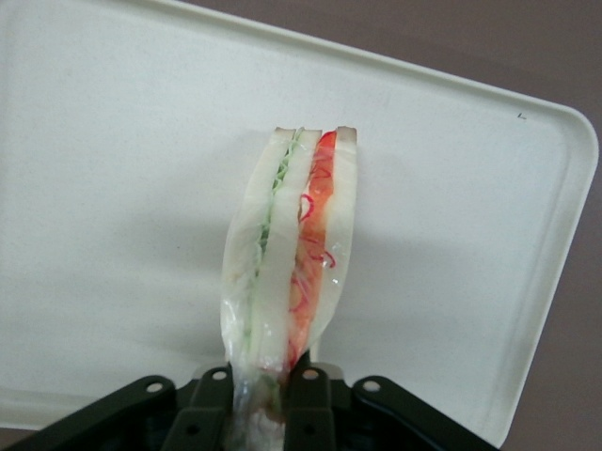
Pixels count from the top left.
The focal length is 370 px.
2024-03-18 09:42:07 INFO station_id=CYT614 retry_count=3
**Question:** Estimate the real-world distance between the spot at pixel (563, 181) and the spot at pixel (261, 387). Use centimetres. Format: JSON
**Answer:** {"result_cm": 24.4}

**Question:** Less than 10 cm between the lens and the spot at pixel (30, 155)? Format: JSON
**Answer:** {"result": false}

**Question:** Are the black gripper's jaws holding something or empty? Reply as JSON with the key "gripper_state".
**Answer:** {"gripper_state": "holding something"}

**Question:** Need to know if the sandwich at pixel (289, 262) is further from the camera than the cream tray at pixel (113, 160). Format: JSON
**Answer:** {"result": false}

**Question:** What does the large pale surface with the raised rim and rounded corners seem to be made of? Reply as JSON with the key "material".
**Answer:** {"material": "plastic"}

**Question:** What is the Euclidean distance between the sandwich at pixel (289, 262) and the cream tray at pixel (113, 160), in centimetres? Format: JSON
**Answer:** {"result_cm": 14.3}

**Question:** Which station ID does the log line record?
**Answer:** CYT614

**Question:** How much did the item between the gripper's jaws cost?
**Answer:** The photo doesn't show its price, so I can't tell.

